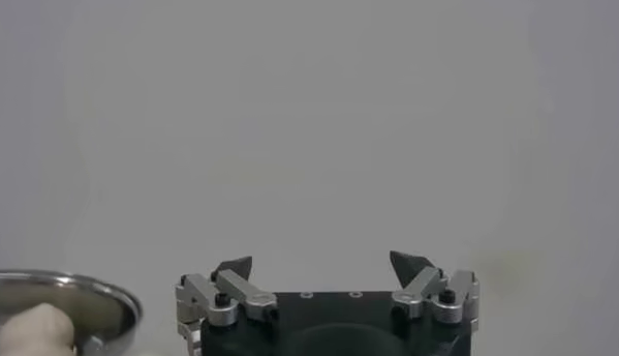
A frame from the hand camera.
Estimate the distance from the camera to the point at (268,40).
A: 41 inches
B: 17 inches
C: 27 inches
C: 27 inches
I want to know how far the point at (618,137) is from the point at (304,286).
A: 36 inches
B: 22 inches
B: 22 inches
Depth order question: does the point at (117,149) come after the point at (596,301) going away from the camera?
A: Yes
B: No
A: Yes
